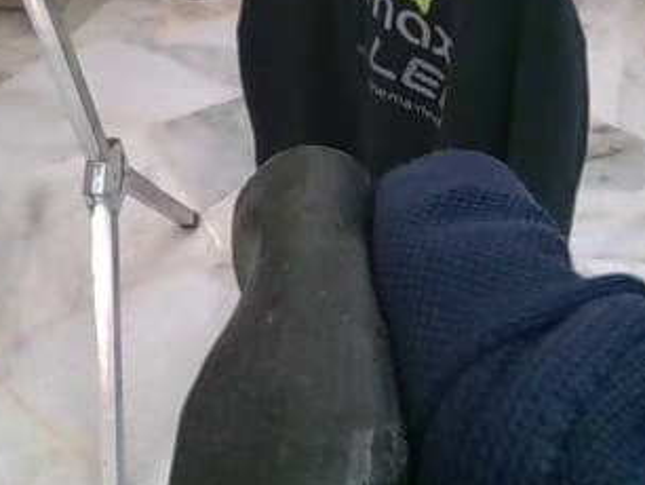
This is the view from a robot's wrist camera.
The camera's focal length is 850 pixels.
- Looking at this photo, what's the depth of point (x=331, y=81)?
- Around 667mm
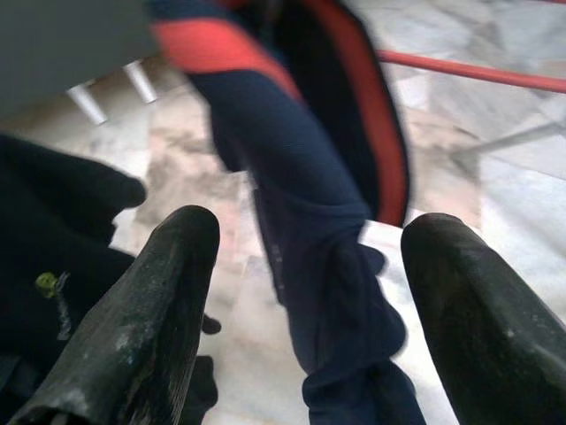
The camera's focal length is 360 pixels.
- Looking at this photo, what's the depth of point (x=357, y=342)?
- Around 113mm
